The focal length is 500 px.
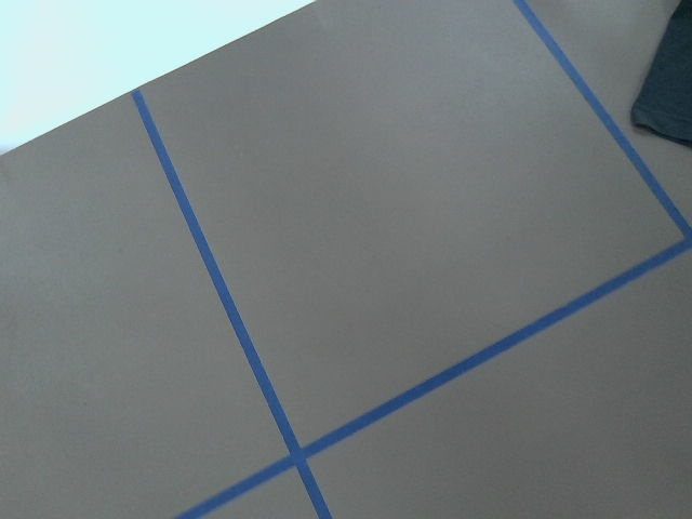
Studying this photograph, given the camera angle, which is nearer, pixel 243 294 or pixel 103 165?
pixel 243 294

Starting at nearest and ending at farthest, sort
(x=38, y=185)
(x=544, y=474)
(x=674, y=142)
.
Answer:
(x=544, y=474)
(x=674, y=142)
(x=38, y=185)

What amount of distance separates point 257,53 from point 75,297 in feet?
1.01

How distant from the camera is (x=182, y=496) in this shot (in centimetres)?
43.0

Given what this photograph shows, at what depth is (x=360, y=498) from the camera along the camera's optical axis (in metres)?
0.42

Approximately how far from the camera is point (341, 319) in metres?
0.46

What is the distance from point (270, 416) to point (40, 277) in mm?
264

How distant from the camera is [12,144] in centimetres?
52.3

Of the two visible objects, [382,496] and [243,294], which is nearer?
[382,496]

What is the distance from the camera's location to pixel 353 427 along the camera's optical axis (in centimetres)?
43.3

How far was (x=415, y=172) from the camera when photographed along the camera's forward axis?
48.7cm

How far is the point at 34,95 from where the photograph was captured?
1.755 feet

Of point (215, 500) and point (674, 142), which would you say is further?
point (674, 142)

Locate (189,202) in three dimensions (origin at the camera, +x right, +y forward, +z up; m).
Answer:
(-0.154, 0.494, 0.059)

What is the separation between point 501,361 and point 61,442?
1.302ft

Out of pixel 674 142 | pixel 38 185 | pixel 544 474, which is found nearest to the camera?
pixel 544 474

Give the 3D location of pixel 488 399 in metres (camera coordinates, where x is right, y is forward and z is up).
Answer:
(0.121, 0.431, -0.118)

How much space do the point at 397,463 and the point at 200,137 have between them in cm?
36.2

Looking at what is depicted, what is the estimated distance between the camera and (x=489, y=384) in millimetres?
434

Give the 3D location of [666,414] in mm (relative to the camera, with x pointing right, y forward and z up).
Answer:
(268, 419, -127)

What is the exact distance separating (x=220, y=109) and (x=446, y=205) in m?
0.25

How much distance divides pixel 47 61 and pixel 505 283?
0.53m

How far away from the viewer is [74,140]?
20.43 inches
